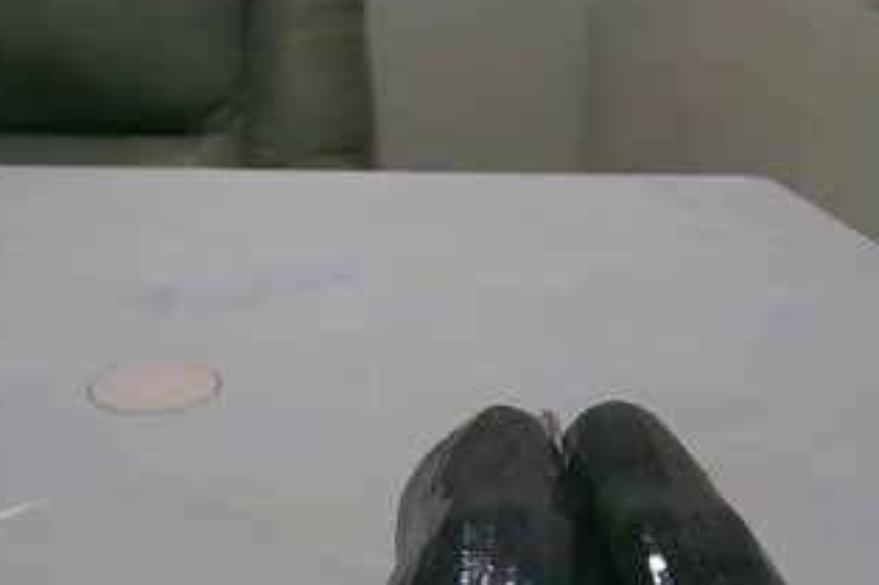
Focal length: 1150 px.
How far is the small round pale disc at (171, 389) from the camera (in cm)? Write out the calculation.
Physical span ≈ 4.9 cm
Edge pixels: (90, 389), (219, 389)
Span in the image = 219 - 90 = 129 px
Depth = focal length · physical span / span in the image = 1150 · 4.9 / 129 = 43.7 cm
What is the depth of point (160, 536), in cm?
34.0
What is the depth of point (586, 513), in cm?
8.1
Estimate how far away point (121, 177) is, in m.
0.87
